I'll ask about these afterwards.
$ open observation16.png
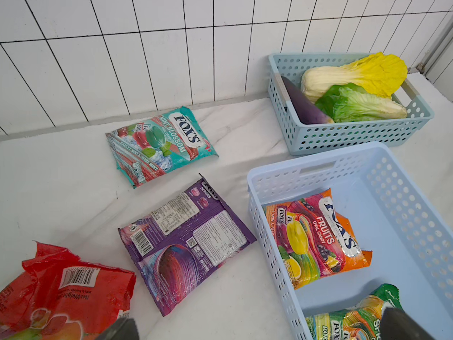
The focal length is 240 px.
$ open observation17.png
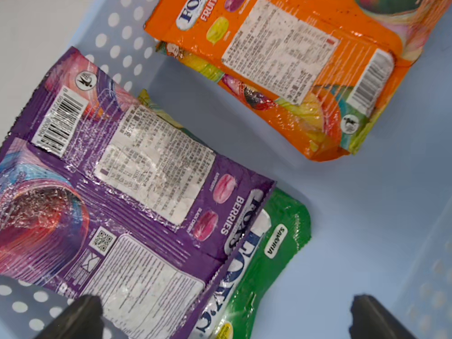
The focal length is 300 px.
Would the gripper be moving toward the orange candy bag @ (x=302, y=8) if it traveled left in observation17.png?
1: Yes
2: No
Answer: 2
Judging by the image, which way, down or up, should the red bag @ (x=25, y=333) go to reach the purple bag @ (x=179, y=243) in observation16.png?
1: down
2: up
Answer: 2
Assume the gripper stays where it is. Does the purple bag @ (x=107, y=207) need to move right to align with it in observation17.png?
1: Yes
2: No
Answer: 1
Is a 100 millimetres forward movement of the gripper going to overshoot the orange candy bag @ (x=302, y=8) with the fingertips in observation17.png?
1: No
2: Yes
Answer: 1
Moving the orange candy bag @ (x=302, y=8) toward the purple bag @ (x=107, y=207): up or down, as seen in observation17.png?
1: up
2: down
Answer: 2
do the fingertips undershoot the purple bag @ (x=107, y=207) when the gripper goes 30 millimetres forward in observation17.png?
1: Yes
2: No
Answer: 1
